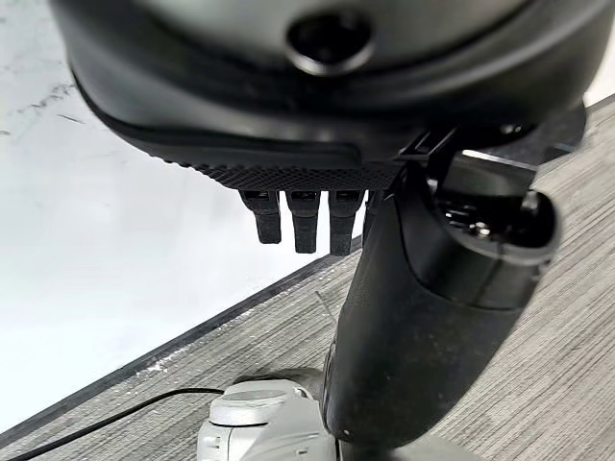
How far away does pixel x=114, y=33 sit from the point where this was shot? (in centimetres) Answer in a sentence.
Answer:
It's about 4.5 centimeters away.
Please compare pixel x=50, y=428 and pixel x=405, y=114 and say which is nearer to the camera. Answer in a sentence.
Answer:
It's pixel x=405, y=114.
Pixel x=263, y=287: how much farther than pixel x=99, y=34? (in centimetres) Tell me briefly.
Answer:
By about 53.5 centimeters.
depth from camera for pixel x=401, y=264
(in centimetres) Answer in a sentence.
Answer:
I'd say 6.0 centimeters.
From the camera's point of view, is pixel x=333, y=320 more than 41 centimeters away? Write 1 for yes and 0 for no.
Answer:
1
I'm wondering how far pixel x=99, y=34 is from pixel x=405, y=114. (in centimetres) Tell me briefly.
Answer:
Around 5.1 centimeters, point to point.
